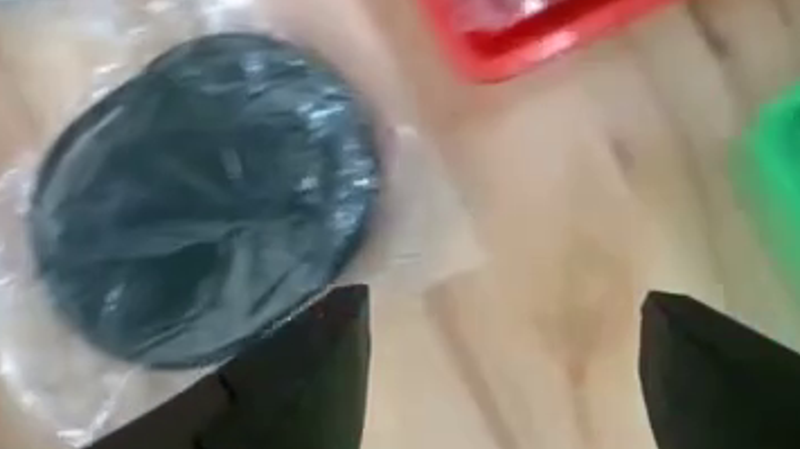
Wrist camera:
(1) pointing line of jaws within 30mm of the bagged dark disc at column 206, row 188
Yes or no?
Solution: No
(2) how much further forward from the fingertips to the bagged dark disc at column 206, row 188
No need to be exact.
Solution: Looks like 3in.
